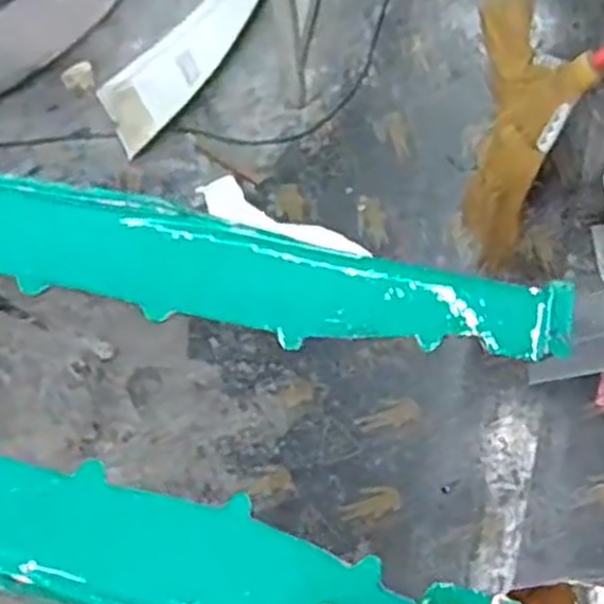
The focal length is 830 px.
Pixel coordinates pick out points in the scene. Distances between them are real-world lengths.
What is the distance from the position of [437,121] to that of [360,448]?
70.2 centimetres

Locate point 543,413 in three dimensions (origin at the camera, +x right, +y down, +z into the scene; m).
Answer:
(0.442, 0.204, 1.454)

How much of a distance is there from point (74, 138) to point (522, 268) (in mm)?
959

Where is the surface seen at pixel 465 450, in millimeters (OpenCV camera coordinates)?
(302, 274, 1476)

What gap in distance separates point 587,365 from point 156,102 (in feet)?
3.376

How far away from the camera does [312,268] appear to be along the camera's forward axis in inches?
33.02

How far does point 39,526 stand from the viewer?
2.424ft

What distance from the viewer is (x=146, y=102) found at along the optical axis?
1837 mm

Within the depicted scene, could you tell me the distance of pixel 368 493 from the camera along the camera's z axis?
1.489m

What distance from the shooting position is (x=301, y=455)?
5.038 feet

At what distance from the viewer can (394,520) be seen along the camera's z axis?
1.467m

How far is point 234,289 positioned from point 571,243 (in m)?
0.943

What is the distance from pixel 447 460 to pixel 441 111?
0.734 m

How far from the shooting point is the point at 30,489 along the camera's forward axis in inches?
29.64

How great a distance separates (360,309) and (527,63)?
1.151 metres

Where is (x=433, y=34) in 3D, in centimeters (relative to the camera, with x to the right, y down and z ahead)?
(29.6, -57.1, 185.1)

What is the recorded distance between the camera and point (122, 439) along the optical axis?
1623 millimetres

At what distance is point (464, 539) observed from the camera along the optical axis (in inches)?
56.05
